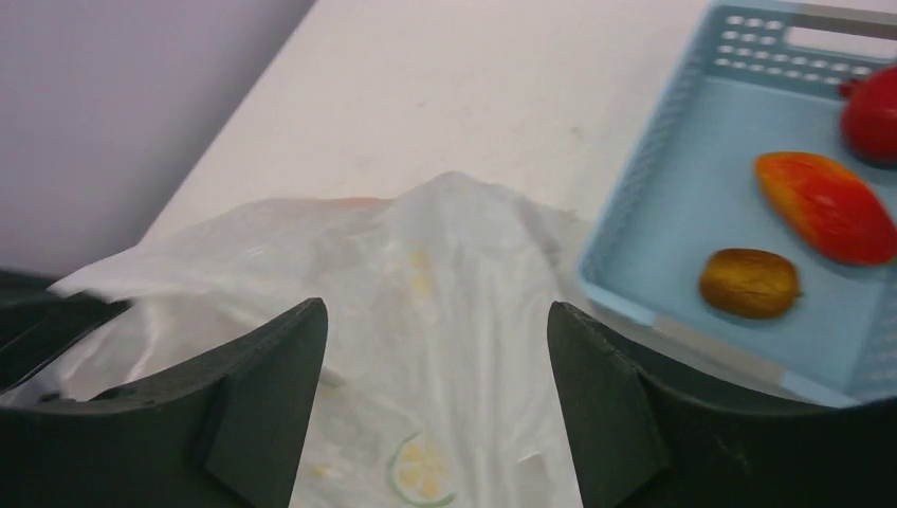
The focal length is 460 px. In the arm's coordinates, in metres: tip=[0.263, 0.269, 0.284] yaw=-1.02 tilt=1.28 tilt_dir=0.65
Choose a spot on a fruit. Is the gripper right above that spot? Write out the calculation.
Fruit: at (820, 196)
Spot straight below the gripper: (511, 368)
Gap right in the picture ≈ 0.222 m
Gap up in the picture ≈ 0.131 m
Picture right, in the arm's axes = (cos(yaw), sin(yaw)) = (cos(-1.02), sin(-1.02)) = (0.523, -0.852)
Picture up, in the arm's axes = (-sin(yaw), cos(yaw)) = (0.852, 0.523)
Move = gap right × picture right + gap up × picture up = 0.222 × (0.523, -0.852) + 0.131 × (0.852, 0.523) = (0.228, -0.121) m
New position = tip + move = (0.263, 0.269) + (0.228, -0.121) = (0.491, 0.148) m
Distance to move = √(0.228² + (-0.121)²) = 0.258 m
Lined up (within 0.02 m)? 0.258 ≥ 0.02, so no
